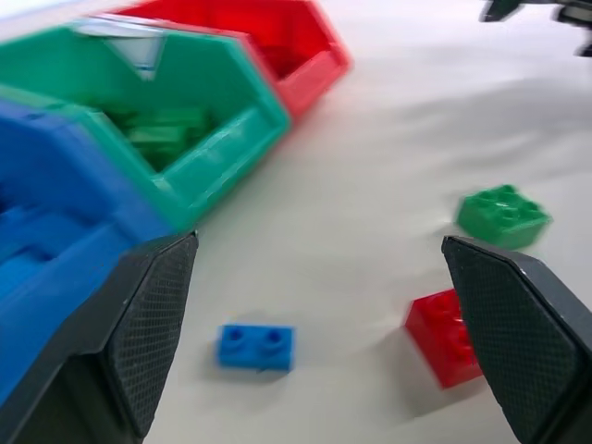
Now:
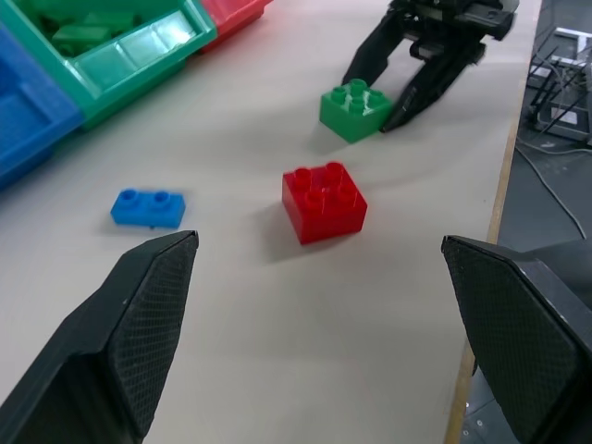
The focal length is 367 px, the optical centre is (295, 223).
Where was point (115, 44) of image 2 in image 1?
[200, 152]
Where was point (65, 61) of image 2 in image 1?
[154, 178]
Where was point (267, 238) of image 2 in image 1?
[399, 379]
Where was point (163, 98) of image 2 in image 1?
[240, 197]
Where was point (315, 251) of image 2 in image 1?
[461, 396]
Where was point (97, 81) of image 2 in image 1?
[186, 191]
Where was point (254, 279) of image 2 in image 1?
[399, 442]
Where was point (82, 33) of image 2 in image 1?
[156, 134]
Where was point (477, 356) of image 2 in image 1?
on the gripper
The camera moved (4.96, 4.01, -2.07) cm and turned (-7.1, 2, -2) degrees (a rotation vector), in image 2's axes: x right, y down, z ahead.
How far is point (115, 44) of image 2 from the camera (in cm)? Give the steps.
In image 1: (200, 152)
Lens distortion: small
With the camera's turn undone = (200, 152) rotated by (7.1, -2, 2) degrees = (186, 99)
Parallax in x = 186 - 115 = 71 px
Pixels from centre = 186 - 295 = -109 px
Depth = (focal length · move right - pixels from centre · move ahead) / parallax = (367 · 4.96 - (-109) · (-2.07)) / 71 = (1820.32 - 225.63) / 71 = 1594.69 / 71 = 22.5 cm
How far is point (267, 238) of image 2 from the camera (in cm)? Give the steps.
In image 1: (399, 379)
Lens distortion: small
With the camera's turn undone = (399, 379) rotated by (7.1, -2, 2) degrees = (377, 330)
Parallax in x = 377 - 267 = 110 px
Pixels from centre = 377 - 295 = 82 px
Depth = (focal length · move right - pixels from centre · move ahead) / parallax = (367 · 4.96 - 82 · (-2.07)) / 110 = (1820.32 - (-169.74)) / 110 = 1990.06 / 110 = 18.1 cm
